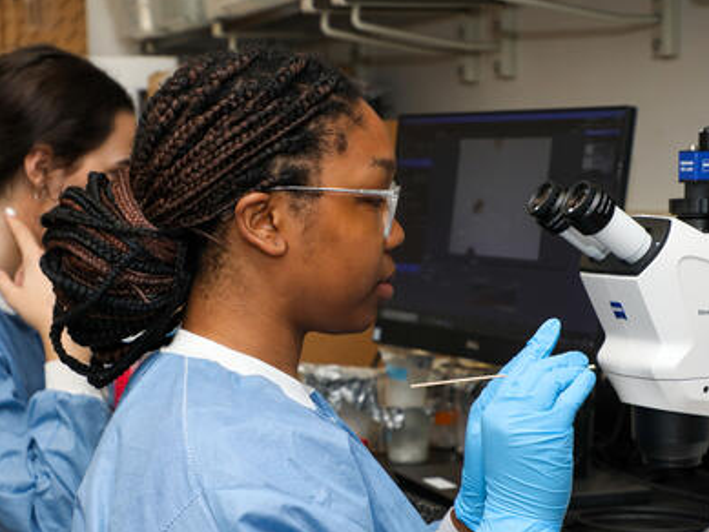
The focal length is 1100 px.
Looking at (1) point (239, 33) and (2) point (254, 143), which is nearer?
(2) point (254, 143)

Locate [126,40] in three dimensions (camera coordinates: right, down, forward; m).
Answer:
(-0.63, -0.62, 3.03)

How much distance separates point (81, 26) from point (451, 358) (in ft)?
5.24

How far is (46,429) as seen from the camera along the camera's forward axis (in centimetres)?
150

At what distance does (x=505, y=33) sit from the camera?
2.12 meters

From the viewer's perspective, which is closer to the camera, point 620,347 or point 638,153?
point 620,347

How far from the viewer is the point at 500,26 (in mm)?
2139

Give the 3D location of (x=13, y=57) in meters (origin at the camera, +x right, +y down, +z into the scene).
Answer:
(-0.53, -0.33, 1.72)

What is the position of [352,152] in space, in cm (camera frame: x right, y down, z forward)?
(0, -10, 96)

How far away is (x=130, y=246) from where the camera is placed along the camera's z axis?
97cm

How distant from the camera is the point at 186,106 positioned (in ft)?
3.10

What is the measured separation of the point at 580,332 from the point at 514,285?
0.15 metres

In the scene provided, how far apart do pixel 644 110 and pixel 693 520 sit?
30.0 inches

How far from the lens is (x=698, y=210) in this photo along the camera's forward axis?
3.34 ft

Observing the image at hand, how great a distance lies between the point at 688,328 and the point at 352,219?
1.02 feet

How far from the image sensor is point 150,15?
8.65ft

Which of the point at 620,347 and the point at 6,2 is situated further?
the point at 6,2

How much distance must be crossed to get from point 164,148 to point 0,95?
84 centimetres

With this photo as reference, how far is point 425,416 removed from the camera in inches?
65.0

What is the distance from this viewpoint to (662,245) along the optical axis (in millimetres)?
956

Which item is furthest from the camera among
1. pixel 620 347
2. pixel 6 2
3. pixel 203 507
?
pixel 6 2

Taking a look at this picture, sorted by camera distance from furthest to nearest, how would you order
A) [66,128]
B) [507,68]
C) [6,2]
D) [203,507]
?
[6,2], [507,68], [66,128], [203,507]

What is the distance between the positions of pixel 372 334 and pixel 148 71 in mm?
1120
